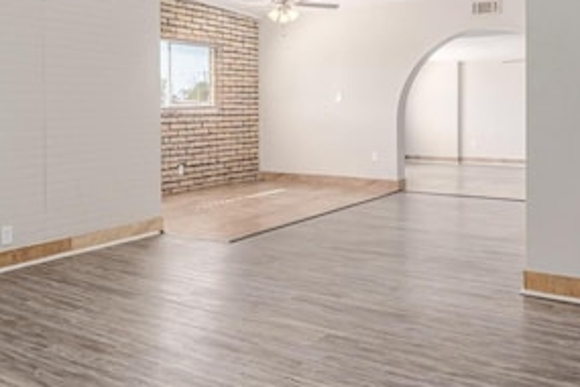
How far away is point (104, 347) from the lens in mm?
3205

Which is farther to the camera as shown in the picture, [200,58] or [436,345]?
[200,58]

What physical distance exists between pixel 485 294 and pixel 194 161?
5481mm

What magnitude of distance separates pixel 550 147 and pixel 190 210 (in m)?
4.32

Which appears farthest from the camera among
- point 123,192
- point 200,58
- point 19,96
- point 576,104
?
point 200,58

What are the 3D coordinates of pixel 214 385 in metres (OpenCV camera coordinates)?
(-0.33, 0.81, 2.79)

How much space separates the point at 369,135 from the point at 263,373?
259 inches

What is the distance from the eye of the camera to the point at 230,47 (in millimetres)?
9315

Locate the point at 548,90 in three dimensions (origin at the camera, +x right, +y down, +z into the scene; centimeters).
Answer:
(156, -64, 380)

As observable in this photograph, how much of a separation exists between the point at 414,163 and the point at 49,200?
9.03 m

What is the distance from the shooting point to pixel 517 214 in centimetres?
689

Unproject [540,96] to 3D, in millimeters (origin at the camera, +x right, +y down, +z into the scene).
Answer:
(1523, -606, 3827)

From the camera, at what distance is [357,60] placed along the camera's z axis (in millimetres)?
9103

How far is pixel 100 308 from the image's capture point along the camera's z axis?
3792 mm

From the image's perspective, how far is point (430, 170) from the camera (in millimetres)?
11534

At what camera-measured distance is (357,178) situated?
9.30 metres

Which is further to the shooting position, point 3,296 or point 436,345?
point 3,296

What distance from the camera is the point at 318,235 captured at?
5.86 meters

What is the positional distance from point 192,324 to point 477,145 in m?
10.6

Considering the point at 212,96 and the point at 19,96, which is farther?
the point at 212,96

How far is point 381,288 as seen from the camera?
4.24 metres

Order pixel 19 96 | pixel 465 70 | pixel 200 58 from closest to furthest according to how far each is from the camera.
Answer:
pixel 19 96 → pixel 200 58 → pixel 465 70

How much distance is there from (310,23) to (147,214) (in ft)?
16.1
